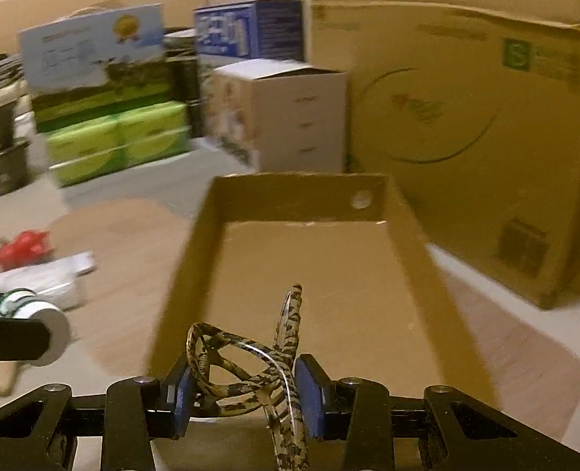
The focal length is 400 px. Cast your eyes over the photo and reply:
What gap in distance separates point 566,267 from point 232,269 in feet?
1.15

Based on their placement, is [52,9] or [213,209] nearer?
[213,209]

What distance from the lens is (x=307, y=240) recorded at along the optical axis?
468mm

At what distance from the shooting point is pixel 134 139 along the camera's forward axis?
67.0 centimetres

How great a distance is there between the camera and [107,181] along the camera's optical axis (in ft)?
2.09

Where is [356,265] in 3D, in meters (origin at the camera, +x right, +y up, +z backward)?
(0.070, -0.031, -0.426)

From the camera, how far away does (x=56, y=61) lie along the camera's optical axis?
57.8cm

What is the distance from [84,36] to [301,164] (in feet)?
1.50

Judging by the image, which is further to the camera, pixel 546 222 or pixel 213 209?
pixel 213 209

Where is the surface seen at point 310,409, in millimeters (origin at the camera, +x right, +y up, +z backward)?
(6, -46, -103)

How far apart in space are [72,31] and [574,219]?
76.1 cm

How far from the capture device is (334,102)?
493 mm

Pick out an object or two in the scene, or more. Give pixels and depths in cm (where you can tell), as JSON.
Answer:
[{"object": "bottle", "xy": [28, 305]}, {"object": "shallow open cardboard tray", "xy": [302, 207], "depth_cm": 49.3}, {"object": "white packet", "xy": [47, 281], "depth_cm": 35.9}]

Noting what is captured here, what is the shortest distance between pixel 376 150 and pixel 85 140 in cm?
46.8

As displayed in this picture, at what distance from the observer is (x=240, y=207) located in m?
0.49

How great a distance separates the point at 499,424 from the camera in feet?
0.23

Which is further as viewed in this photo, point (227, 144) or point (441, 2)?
point (227, 144)

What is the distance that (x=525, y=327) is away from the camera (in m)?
0.34
